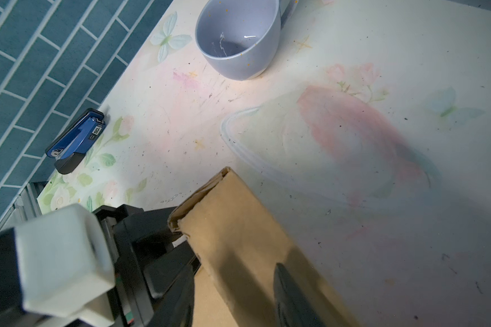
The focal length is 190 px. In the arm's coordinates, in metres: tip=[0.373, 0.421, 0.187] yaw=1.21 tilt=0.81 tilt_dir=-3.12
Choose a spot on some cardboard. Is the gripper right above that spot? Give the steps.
Cardboard: at (239, 243)
Spot straight below the gripper: (276, 241)
Offset right in the image ≈ 0.001 m
Offset up in the image ≈ 0.011 m
Image right, in the arm's axes = (cos(yaw), sin(yaw)) = (cos(1.21), sin(1.21)) = (0.353, 0.936)
Image up, in the arm's axes = (-sin(yaw), cos(yaw)) = (-0.936, 0.353)
Move = offset right × image right + offset up × image up = 0.001 × (0.353, 0.936) + 0.011 × (-0.936, 0.353) = (-0.010, 0.005) m
New position = tip + move = (0.373, 0.421) + (-0.010, 0.005) = (0.363, 0.426) m
Length of the move = √((-0.010)² + 0.005²) = 0.011 m
Lined up (within 0.02 m)? 0.011 < 0.02, so yes
